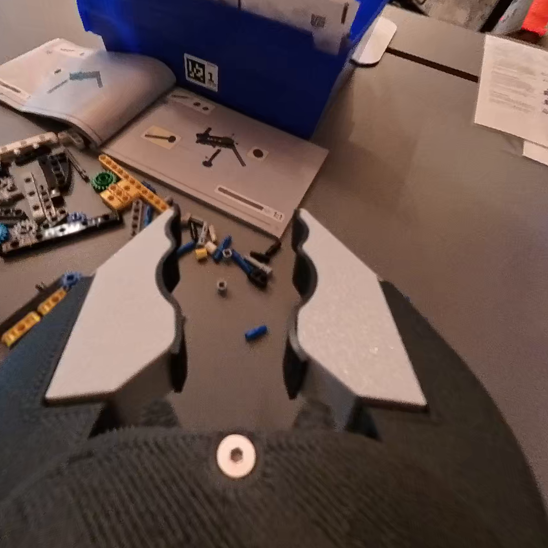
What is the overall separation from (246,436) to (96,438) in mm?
25

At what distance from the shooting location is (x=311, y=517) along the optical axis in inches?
1.93

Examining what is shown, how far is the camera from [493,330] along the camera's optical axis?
0.857 ft

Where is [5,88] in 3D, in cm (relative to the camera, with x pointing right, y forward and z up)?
(-27.9, 27.5, 19.2)

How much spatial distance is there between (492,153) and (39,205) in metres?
0.455

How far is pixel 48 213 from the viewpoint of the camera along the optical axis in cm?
22.5

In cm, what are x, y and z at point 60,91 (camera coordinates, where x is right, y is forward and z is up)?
(-21.8, 27.6, 18.6)

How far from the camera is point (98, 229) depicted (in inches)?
9.12

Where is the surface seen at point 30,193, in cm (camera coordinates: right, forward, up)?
(-19.8, 22.8, 6.6)

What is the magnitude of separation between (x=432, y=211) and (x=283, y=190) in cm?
14.2

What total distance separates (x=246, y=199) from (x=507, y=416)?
233 millimetres

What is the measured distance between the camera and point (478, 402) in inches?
2.77

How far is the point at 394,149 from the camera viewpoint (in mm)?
344

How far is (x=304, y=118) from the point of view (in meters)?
0.303

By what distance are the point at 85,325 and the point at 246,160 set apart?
9.88 inches

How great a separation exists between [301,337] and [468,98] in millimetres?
482

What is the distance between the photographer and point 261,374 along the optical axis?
21.2 centimetres

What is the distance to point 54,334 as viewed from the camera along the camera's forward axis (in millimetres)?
71
